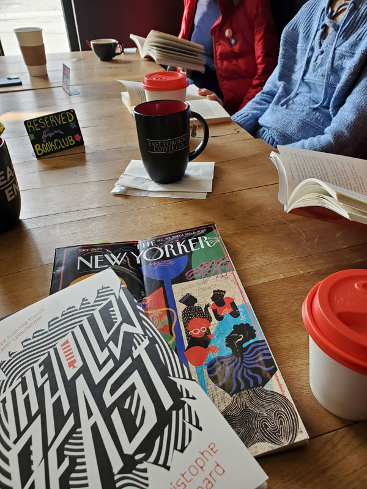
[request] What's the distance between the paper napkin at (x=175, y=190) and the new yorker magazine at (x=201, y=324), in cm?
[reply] As the crow flies, the paper napkin at (x=175, y=190) to the new yorker magazine at (x=201, y=324) is 26.4 centimeters.
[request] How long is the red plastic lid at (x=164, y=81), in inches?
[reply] The longest visible dimension of the red plastic lid at (x=164, y=81) is 3.2 inches.
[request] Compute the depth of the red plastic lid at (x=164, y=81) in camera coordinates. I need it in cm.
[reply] The depth of the red plastic lid at (x=164, y=81) is 88.6 centimeters.
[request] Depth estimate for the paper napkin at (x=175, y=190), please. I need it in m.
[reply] From where the picture was taken, the paper napkin at (x=175, y=190) is about 0.738 meters away.
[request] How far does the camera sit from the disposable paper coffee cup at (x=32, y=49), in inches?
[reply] From where the picture was taken, the disposable paper coffee cup at (x=32, y=49) is about 49.4 inches away.
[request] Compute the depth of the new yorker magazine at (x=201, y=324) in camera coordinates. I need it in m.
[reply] From the viewpoint of this photo, the new yorker magazine at (x=201, y=324) is 0.537 meters away.
